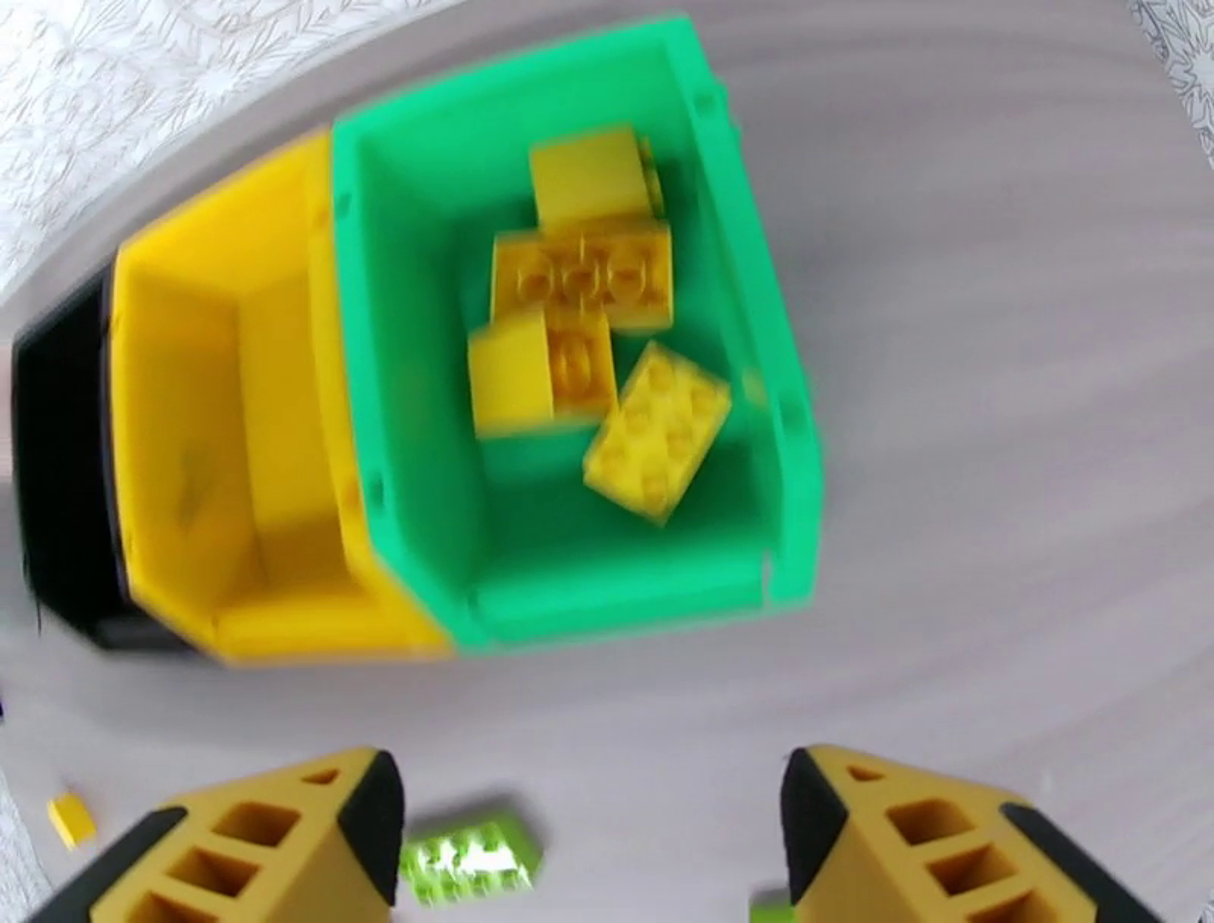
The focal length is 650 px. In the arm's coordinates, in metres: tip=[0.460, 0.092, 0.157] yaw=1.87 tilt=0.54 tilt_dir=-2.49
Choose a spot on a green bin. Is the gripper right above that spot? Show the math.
Green bin: pixel (609, 601)
Where the gripper would land: (691, 611)
Gap right in the image ≈ -0.022 m
Gap up in the image ≈ 0.011 m
Image right, in the arm's axes = (cos(yaw), sin(yaw)) = (cos(1.87), sin(1.87)) = (-0.295, 0.956)
Image up, in the arm's axes = (-sin(yaw), cos(yaw)) = (-0.956, -0.295)
Move = gap right × image right + gap up × image up = -0.022 × (-0.295, 0.956) + 0.011 × (-0.956, -0.295) = (-0.004, -0.024) m
New position = tip + move = (0.460, 0.092) + (-0.004, -0.024) = (0.456, 0.068) m
Distance to move = √((-0.004)² + (-0.024)²) = 0.024 m
Lined up (within 0.02 m)? 0.024 ≥ 0.02, so no
